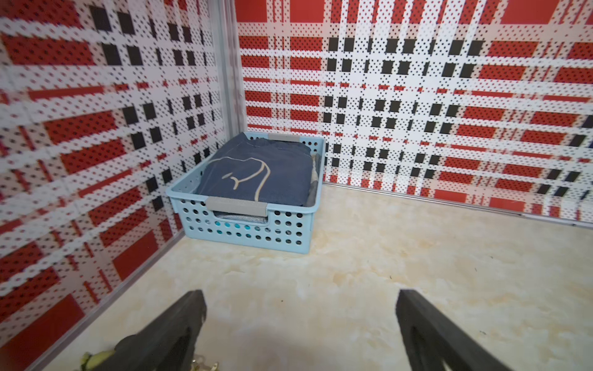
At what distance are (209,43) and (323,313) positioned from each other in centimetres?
47.8

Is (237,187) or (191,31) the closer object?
(237,187)

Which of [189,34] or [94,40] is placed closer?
[94,40]

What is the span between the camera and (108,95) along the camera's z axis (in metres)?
0.255

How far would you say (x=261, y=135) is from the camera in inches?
20.68

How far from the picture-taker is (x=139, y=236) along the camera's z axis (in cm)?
32.6

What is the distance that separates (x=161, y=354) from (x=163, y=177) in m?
0.345

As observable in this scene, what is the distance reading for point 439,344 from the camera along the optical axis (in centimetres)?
6.9

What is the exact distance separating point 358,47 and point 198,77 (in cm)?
31.5

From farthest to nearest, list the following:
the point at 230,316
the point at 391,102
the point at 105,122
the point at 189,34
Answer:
the point at 391,102 > the point at 189,34 > the point at 105,122 > the point at 230,316

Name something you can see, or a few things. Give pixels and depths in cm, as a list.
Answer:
- light-blue perforated basket (244, 231): 30.0 cm

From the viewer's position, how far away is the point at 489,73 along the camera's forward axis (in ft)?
1.258

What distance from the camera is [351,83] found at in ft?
1.453

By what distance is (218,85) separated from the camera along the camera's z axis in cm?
45.8

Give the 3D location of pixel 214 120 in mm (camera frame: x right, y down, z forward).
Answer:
(-189, -130, 462)

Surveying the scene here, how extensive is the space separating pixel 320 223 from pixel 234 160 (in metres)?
0.186

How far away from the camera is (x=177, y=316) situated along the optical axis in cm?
7.9

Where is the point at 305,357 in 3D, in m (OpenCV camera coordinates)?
(0.006, 0.158, 0.201)
